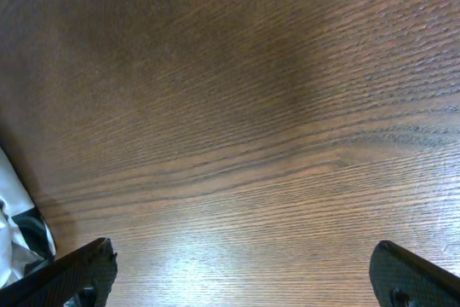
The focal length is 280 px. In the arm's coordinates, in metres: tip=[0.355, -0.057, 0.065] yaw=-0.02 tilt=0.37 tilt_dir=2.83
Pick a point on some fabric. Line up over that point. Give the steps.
Fabric: at (13, 242)
Where the gripper would land: (288, 174)
Offset right in the picture ≈ -0.251 m
Offset up in the picture ≈ -0.099 m
Picture right, in the arm's axes = (cos(yaw), sin(yaw)) = (cos(-0.02), sin(-0.02)) = (1.000, -0.020)
Picture up, in the arm's axes = (-sin(yaw), cos(yaw)) = (0.020, 1.000)
Move = offset right · picture right + offset up · picture up = -0.251 · (1.000, -0.020) + (-0.099) · (0.020, 1.000) = (-0.253, -0.094) m
Goal = tip + move = (0.355, -0.057) + (-0.253, -0.094) = (0.102, -0.151) m
Length of the move = √((-0.253)² + (-0.094)²) = 0.270 m
Lined up already (within 0.02 m)? 0.270 ≥ 0.02, so no
